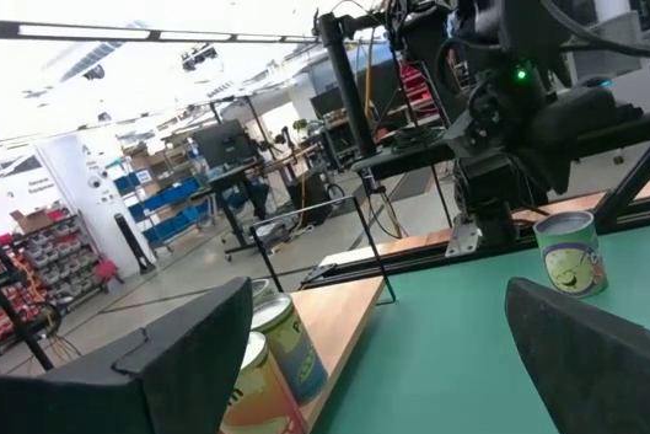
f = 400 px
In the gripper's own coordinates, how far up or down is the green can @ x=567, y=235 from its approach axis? down by 0.103 metres
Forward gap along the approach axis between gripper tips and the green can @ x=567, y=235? 0.306 metres
